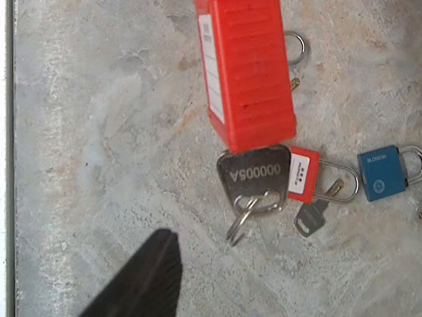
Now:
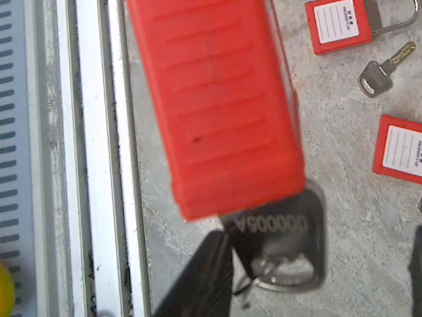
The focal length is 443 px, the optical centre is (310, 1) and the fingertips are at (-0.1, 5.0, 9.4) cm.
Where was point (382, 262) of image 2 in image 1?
[259, 274]
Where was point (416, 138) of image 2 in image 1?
[297, 160]
